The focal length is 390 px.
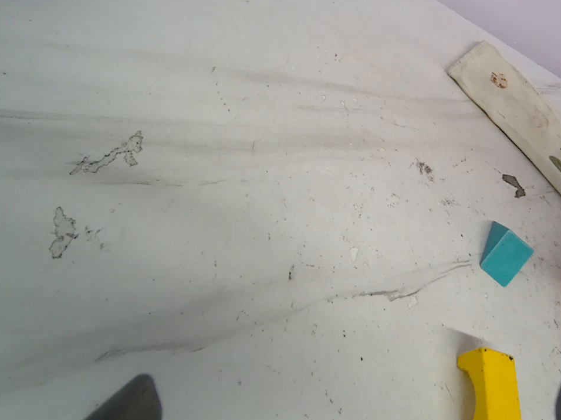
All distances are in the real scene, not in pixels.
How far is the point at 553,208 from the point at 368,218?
0.249 metres

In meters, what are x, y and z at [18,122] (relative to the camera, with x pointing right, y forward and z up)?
(-0.150, 0.268, 0.050)

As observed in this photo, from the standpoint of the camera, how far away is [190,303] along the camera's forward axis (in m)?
0.249

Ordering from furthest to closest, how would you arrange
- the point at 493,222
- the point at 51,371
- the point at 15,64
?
the point at 493,222 > the point at 15,64 > the point at 51,371

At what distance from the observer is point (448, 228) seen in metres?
0.334

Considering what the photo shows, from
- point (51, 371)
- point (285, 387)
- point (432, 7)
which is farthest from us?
point (432, 7)

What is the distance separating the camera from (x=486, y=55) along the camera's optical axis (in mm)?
471

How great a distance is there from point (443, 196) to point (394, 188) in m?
0.055

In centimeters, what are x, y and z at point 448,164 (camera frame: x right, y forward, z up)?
(16.8, 37.1, 4.2)

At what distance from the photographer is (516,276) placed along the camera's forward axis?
33.3cm

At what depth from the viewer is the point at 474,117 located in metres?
0.422

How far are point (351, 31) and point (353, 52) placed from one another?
1.23 inches

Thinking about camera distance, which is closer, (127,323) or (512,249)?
(127,323)

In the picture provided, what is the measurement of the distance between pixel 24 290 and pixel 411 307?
0.752 ft

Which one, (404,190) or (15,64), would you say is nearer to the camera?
(15,64)

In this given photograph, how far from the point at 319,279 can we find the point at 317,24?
0.846 feet

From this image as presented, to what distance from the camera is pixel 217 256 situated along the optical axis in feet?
0.870

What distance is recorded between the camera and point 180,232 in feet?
0.872

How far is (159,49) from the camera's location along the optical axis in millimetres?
325

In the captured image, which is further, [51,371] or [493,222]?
[493,222]

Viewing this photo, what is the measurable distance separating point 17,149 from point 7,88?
4.3cm

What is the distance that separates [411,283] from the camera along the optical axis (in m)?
0.296

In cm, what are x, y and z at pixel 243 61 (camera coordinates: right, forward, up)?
(-2.9, 34.6, 12.0)
